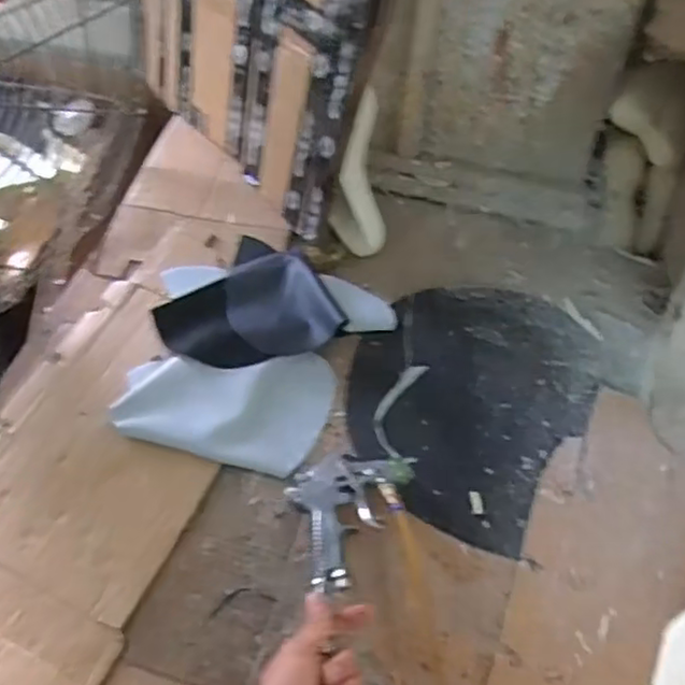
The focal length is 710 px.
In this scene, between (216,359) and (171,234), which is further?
(171,234)

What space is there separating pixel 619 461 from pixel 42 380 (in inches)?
26.96

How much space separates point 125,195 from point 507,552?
696mm

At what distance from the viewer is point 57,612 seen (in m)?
0.712

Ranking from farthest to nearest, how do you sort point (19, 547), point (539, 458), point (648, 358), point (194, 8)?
point (194, 8)
point (648, 358)
point (539, 458)
point (19, 547)

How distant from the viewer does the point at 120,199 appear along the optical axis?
1030 millimetres

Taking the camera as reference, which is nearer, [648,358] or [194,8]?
[648,358]

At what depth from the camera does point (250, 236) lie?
983mm

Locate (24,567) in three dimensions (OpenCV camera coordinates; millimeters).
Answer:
(-325, 230, 732)

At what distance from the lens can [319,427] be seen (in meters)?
0.823

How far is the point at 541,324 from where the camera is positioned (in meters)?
0.930

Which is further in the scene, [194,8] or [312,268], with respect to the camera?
[194,8]

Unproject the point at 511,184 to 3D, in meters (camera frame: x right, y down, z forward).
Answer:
(0.239, -0.224, 1.010)

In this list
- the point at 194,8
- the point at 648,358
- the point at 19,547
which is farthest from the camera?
the point at 194,8

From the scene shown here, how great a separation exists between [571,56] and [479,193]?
0.743 ft

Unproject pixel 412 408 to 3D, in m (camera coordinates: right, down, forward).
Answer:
(0.083, 0.078, 0.853)

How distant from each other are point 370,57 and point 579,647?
0.665 metres

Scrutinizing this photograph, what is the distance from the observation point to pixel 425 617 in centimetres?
71.0

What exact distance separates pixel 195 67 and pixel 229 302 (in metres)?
0.417

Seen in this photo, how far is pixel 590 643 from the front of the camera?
0.713m

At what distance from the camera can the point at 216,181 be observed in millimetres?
1038

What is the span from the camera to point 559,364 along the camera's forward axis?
90.1 cm

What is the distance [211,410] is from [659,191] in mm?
671
